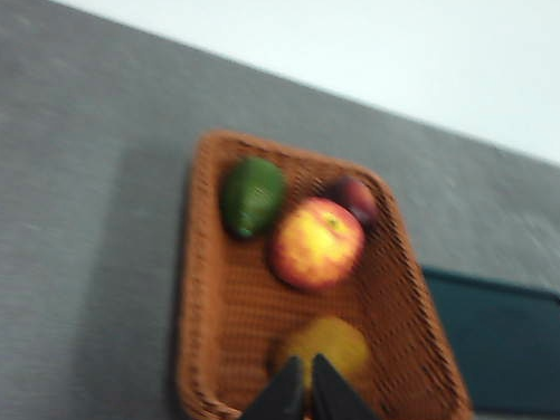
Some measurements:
Input: how much further forward from fingertips to the apple at (319, 244)
Use a full sentence.
Output: Projected onto the approach axis, the distance from the fingertips to the apple at (319, 244) comes to 26.1cm.
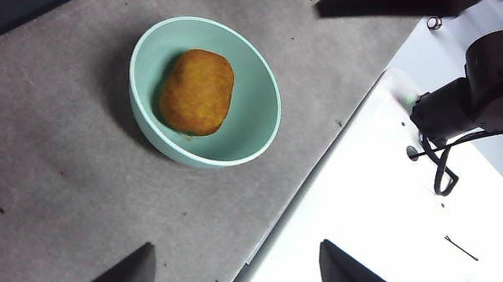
Input: how much further forward from fingertips to the black stand at (452, 109)
Use a full sentence.
Output: Projected onto the approach axis, the distance from the fingertips to the black stand at (452, 109) comes to 30.4cm.
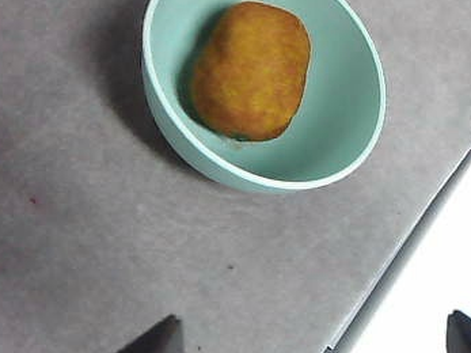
Input: how much further forward from fingertips to the teal bowl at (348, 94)
Use a full sentence.
Output: Projected onto the approach axis, the distance from the fingertips to the teal bowl comes to 21.3cm.
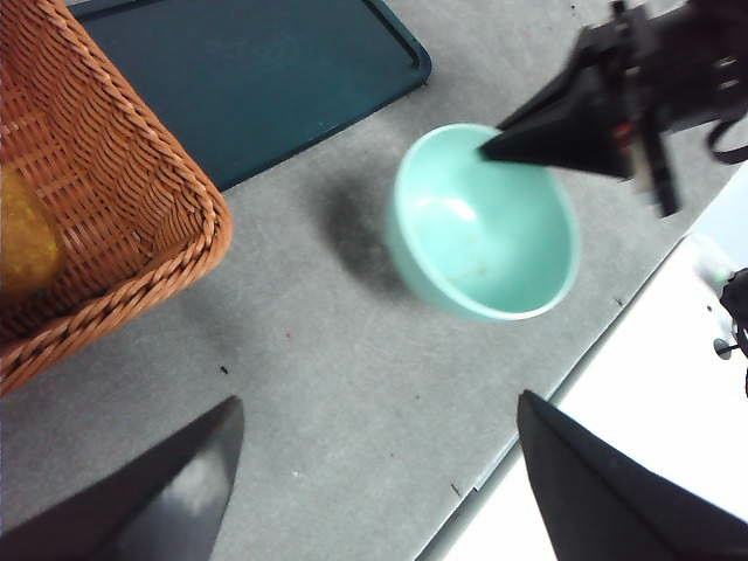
Input: how much further forward from fingertips to the wicker basket at (105, 177)
Use a full sentence.
Output: Projected onto the approach axis, the distance from the fingertips to the wicker basket at (105, 177) comes to 20.2cm.
